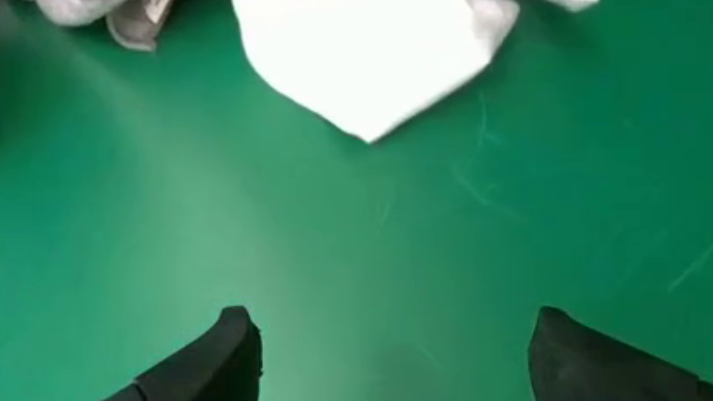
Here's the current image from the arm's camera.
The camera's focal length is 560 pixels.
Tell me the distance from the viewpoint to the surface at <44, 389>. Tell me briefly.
7.9 in.

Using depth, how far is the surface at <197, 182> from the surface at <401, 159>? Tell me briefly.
About 3.5 in, straight-line.

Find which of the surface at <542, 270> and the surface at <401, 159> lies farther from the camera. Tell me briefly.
The surface at <401, 159>, I'd say.

